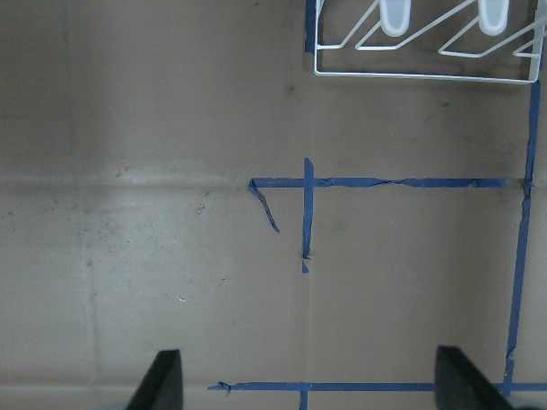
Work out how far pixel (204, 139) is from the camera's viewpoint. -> 45 cm
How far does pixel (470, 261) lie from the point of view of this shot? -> 46 cm
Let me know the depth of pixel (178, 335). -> 48 cm
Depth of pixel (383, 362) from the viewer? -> 48 cm
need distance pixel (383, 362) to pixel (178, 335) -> 24 cm
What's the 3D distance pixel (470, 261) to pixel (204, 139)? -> 32 cm
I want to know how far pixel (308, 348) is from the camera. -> 48 cm
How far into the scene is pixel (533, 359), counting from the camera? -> 48 cm
